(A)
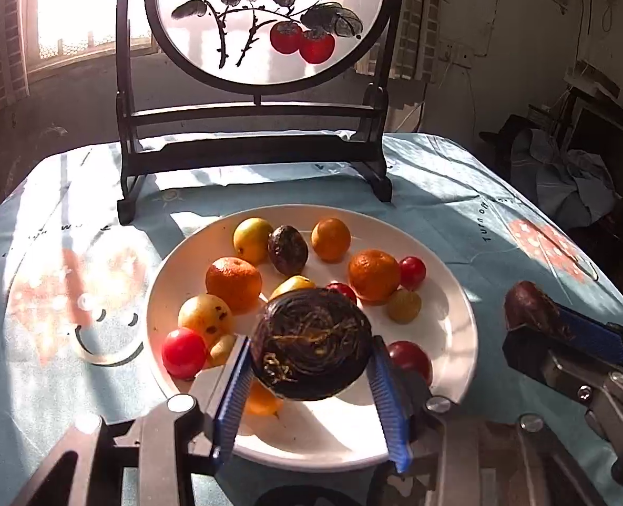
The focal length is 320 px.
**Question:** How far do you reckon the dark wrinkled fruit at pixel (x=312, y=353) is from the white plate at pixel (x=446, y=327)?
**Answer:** 18.4 cm.

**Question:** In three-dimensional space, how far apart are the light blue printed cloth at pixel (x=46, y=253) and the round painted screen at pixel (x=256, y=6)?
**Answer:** 36.7 cm.

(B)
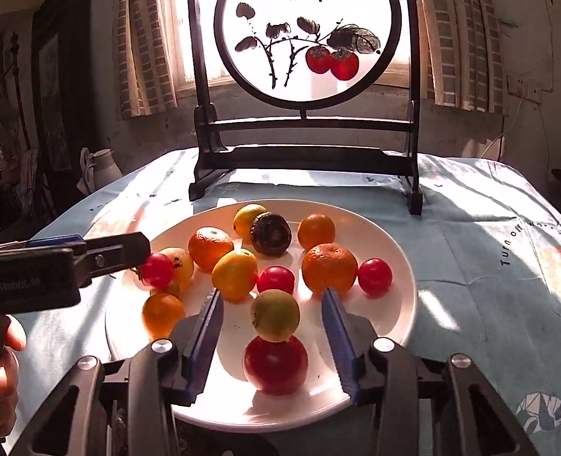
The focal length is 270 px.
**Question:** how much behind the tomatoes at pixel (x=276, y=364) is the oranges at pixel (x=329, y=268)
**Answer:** 6.7 cm.

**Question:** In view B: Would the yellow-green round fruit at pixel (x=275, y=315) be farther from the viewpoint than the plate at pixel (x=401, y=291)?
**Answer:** No.

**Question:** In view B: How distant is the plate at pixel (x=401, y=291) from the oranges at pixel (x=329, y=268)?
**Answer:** 5.9 cm.

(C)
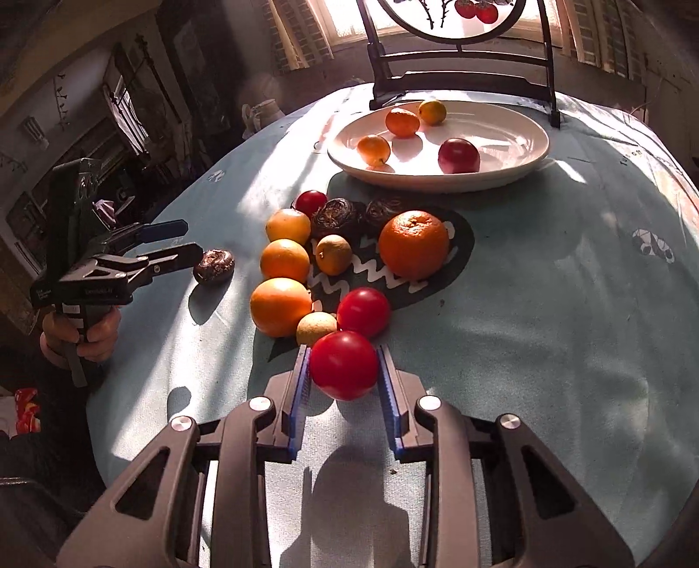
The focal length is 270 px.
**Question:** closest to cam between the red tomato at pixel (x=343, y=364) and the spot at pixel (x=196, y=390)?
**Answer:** The red tomato at pixel (x=343, y=364).

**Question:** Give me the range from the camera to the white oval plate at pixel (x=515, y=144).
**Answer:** 23.8 cm.

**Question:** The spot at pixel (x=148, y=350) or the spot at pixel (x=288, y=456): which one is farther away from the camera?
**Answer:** The spot at pixel (x=148, y=350).

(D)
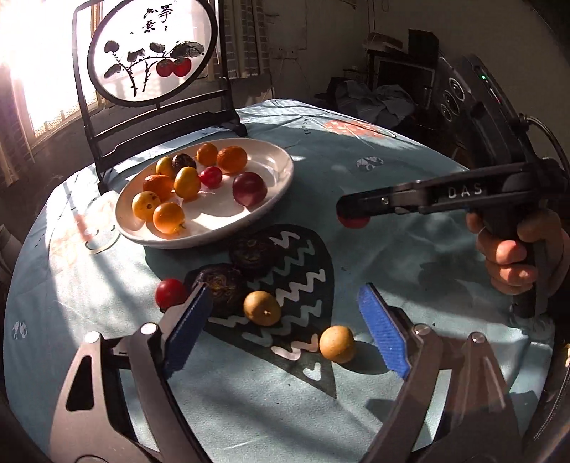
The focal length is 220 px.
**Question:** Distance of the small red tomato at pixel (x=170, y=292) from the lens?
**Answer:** 15.5 cm.

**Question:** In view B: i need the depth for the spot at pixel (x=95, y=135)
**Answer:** 123.4 cm.

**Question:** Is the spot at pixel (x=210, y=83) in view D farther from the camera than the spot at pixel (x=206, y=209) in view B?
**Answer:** Yes.

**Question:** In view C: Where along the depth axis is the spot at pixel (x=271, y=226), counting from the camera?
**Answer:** 21.2 cm.

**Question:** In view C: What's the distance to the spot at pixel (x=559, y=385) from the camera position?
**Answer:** 9.9 cm.

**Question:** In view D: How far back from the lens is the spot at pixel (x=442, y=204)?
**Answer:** 9.1 cm.

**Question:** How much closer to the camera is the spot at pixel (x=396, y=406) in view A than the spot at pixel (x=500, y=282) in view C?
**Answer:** 7.3 cm.

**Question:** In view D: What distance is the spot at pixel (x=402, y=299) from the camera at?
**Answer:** 16.5 cm.

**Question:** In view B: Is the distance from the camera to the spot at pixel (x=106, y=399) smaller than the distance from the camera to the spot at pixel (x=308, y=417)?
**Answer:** Yes.

